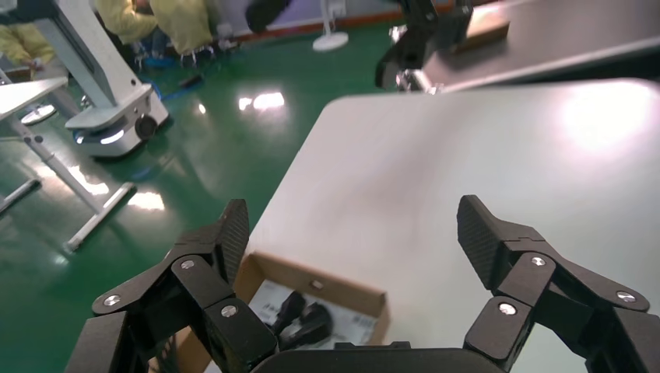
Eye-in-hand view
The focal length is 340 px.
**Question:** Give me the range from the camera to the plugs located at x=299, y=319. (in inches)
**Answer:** It's roughly 14.4 in from the lens.

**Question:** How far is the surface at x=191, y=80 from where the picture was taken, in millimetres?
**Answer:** 3169 mm from the camera.

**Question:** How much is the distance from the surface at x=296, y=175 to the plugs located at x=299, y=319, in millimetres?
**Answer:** Estimated: 273 mm.

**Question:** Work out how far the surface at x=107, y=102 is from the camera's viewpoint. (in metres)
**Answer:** It's 2.344 m away.

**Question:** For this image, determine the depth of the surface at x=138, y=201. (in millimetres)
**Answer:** I'd estimate 1984 mm.

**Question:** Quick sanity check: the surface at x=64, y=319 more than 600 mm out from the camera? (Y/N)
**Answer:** Y

